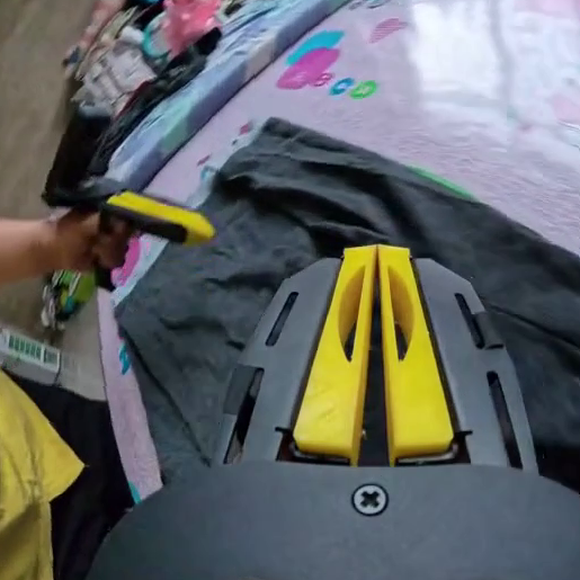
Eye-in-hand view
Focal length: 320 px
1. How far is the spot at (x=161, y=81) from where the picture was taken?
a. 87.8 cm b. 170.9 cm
a.
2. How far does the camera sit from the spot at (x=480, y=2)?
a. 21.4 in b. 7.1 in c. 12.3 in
c.
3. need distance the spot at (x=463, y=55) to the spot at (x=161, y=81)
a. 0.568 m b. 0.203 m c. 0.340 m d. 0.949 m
d.
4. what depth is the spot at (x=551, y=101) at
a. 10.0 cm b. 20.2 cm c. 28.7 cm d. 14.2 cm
b.
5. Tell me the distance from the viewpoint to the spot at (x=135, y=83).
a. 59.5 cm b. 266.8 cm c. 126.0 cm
c.
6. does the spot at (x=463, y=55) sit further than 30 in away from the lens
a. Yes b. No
b.
